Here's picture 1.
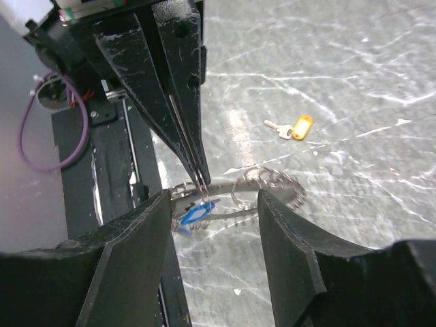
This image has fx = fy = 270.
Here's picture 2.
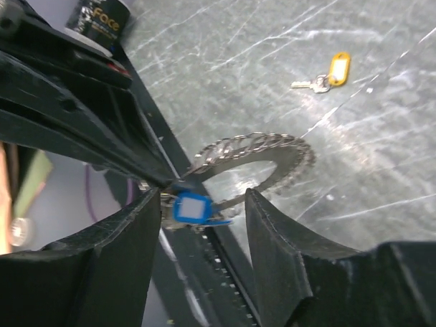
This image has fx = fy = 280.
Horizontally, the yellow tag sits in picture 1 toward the right.
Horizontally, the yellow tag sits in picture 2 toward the right.
